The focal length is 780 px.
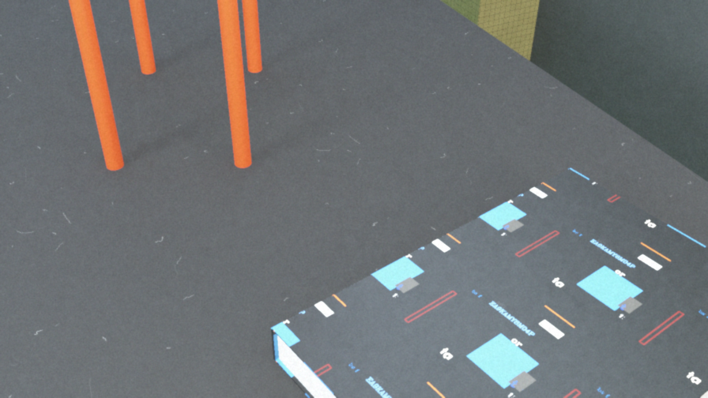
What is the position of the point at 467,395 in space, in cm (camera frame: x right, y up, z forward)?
(5.2, -9.0, 35.6)

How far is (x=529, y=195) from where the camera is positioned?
477 mm

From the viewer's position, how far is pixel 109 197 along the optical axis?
0.51 m

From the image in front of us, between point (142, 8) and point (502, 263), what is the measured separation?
1.184ft

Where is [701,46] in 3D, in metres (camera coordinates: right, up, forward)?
(0.393, 0.173, 0.883)

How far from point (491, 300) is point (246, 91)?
0.30 metres

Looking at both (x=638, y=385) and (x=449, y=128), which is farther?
(x=449, y=128)

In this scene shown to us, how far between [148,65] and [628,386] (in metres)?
0.45

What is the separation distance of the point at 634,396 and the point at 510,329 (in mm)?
65

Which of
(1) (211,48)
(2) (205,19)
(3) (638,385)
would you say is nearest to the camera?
(3) (638,385)

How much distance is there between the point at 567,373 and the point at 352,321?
0.11 metres

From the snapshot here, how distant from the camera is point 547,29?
3.655 ft

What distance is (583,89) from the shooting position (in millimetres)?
1081

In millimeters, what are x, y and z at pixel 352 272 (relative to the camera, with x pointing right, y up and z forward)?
(-1, -43, 455)

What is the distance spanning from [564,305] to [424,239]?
106 mm

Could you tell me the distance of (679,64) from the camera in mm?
918

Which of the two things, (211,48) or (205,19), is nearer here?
(211,48)

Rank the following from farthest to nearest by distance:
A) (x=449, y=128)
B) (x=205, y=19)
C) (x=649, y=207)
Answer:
(x=205, y=19) > (x=449, y=128) > (x=649, y=207)

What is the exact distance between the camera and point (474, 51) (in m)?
0.68

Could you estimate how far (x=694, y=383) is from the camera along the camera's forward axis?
0.36 m

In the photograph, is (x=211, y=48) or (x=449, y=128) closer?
(x=449, y=128)

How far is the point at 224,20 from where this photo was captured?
1.554 ft

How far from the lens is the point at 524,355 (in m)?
0.38
